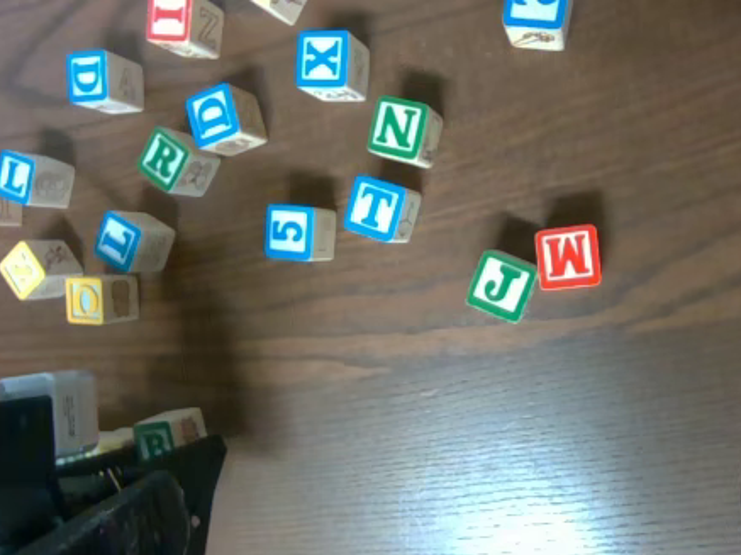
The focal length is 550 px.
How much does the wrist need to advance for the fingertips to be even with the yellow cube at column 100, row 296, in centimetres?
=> For the fingertips to be even with the yellow cube at column 100, row 296, the arm must advance 24.8 cm.
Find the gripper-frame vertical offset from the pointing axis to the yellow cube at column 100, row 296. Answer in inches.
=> For the arm to point straight at the yellow cube at column 100, row 296, its up/down shift in gripper coordinates is 2.8 in down.
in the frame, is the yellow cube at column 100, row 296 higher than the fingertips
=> Yes.
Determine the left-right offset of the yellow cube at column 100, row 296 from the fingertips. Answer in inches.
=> Compared with the fingertips, the yellow cube at column 100, row 296 sits off to the side by 8.8 in to the left.
